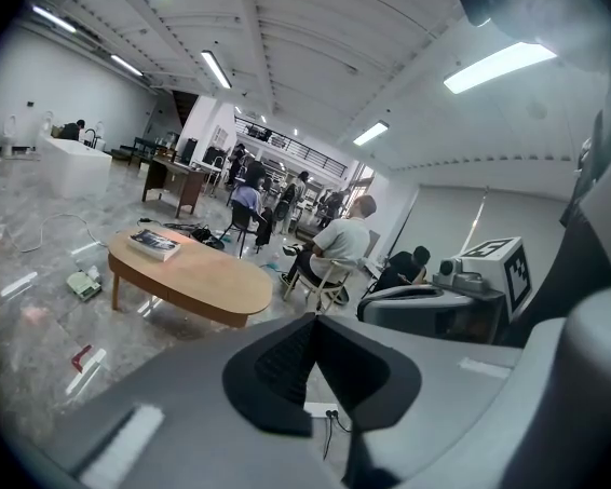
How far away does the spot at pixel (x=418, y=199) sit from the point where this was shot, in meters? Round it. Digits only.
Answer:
3.40
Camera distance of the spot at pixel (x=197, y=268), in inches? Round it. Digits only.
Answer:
33
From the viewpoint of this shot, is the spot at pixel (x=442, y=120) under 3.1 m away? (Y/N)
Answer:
Y
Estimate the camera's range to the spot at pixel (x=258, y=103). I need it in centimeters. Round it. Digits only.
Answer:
336
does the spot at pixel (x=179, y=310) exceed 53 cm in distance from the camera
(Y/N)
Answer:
Y
